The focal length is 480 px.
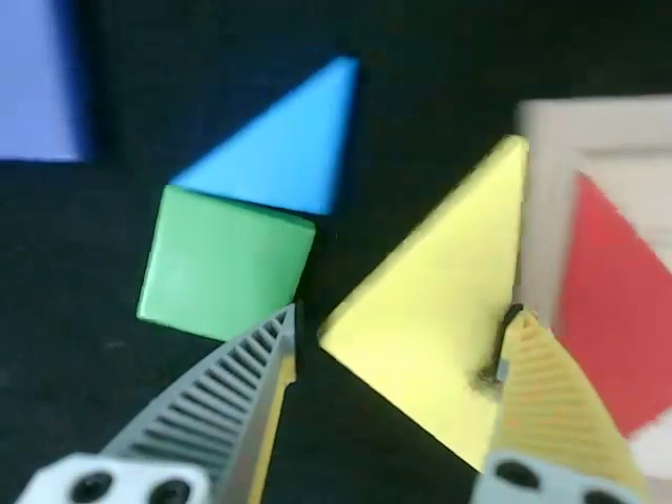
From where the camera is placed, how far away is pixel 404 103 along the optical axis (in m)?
0.10

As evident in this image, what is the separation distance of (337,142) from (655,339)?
9.2cm

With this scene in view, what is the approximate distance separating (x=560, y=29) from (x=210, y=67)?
0.07 metres

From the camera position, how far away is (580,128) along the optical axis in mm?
102

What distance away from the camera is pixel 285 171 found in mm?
103

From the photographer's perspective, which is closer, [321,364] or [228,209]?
[228,209]

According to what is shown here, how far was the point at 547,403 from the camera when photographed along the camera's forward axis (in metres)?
0.09

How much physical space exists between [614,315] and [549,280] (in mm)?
19

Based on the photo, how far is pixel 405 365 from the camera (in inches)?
4.67

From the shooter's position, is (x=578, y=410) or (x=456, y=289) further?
(x=456, y=289)

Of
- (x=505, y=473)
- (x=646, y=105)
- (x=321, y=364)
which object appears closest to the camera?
(x=505, y=473)

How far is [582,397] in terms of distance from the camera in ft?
0.30

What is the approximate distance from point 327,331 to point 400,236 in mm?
30

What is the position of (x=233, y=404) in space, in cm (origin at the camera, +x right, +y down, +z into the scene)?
(-1.7, 3.0, 9.0)

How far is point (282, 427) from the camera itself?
0.14m

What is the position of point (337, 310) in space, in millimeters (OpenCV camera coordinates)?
(3, 16, 120)

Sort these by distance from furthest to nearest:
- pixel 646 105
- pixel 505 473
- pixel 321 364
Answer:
pixel 321 364 > pixel 646 105 > pixel 505 473

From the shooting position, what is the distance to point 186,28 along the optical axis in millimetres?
99

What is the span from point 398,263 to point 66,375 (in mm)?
95

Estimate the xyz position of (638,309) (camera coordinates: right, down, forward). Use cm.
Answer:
(7.5, 1.5, 11.5)

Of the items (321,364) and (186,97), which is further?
(321,364)

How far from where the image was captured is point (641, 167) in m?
0.10

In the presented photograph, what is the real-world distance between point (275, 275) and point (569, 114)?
7.2 centimetres
